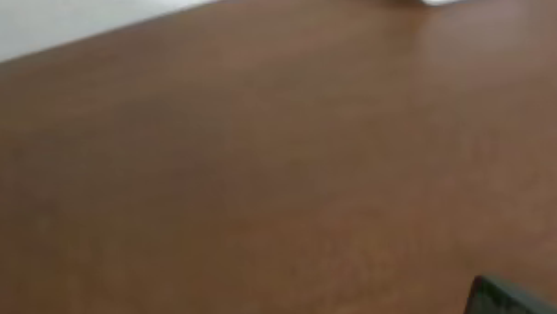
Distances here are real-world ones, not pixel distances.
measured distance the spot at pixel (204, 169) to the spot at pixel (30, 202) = 12.4 centimetres.
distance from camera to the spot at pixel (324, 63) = 46.5 centimetres.
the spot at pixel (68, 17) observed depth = 58.2 centimetres.
